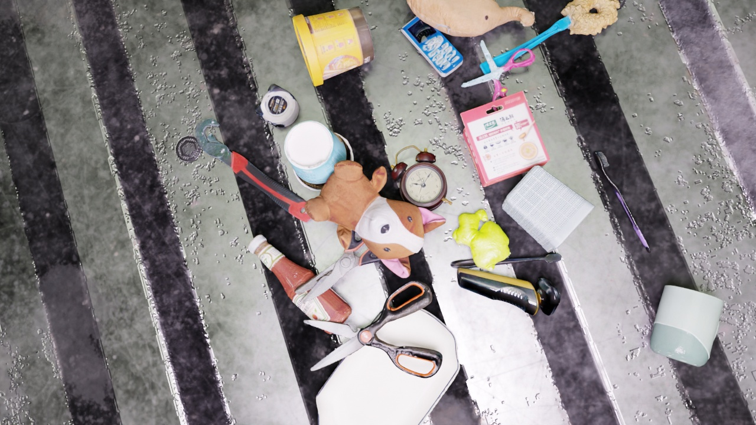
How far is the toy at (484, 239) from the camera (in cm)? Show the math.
Edge pixels: (460, 213), (502, 261)
Real span across the line of sight ≈ 10.4 cm
Span in the image = √((502 − 460)² + (261 − 213)²) = 64 px
Focal length ≈ 540 px
Depth = focal length × real span / span in the image = 540 × 10.4 / 64 = 87.8 cm
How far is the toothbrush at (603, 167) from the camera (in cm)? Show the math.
Edge pixels: (598, 150), (647, 251)
Real span across the line of sight ≈ 18.5 cm
Span in the image = √((647 − 598)² + (251 − 150)²) = 112 px
Depth = focal length × real span / span in the image = 540 × 18.5 / 112 = 89.2 cm
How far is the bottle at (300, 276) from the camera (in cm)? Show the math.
Edge pixels: (251, 240), (342, 322)
Real span across the line of sight ≈ 20.5 cm
Span in the image = √((342 − 251)² + (322 − 240)²) = 122 px
Depth = focal length × real span / span in the image = 540 × 20.5 / 122 = 90.7 cm
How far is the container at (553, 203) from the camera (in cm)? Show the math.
Edge pixels: (518, 182), (572, 231)
Real span across the line of sight ≈ 11.8 cm
Span in the image = √((572 − 518)² + (231 − 182)²) = 73 px
Depth = focal length × real span / span in the image = 540 × 11.8 / 73 = 87.3 cm
